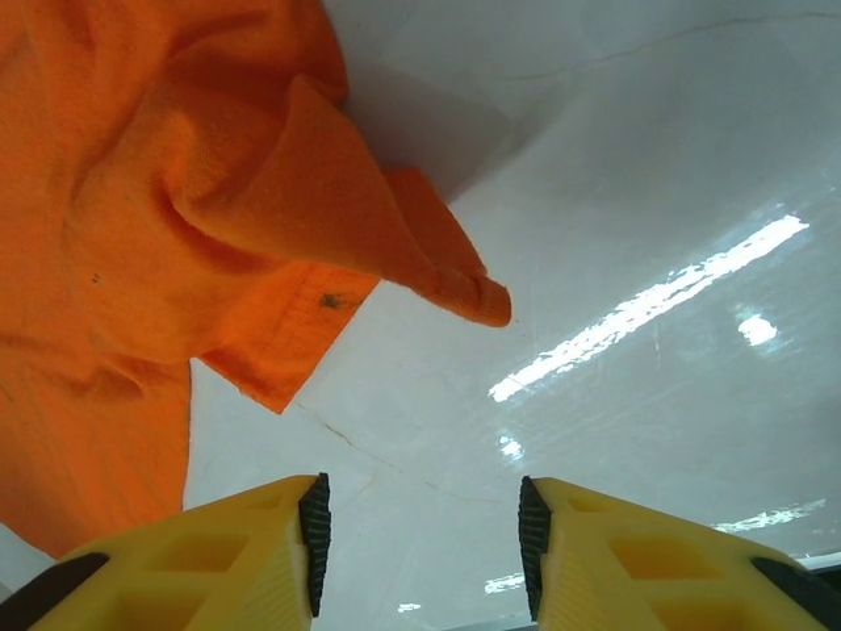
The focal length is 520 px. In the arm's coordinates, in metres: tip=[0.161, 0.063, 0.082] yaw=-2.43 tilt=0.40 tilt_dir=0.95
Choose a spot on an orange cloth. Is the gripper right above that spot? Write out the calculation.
Orange cloth: pixel (197, 209)
Spot straight below the gripper: (519, 309)
Offset right in the picture ≈ -0.070 m
Offset up in the picture ≈ 0.035 m
Picture right, in the arm's axes = (cos(yaw), sin(yaw)) = (cos(-2.43), sin(-2.43)) = (-0.757, -0.653)
Picture up, in the arm's axes = (-sin(yaw), cos(yaw)) = (0.653, -0.757)
Move = offset right · picture right + offset up · picture up = -0.070 · (-0.757, -0.653) + 0.035 · (0.653, -0.757) = (0.076, 0.019) m
New position = tip + move = (0.161, 0.063) + (0.076, 0.019) = (0.237, 0.082) m
Distance to move = √(0.076² + 0.019²) = 0.078 m
Lined up (within 0.02 m)? 0.078 ≥ 0.02, so no
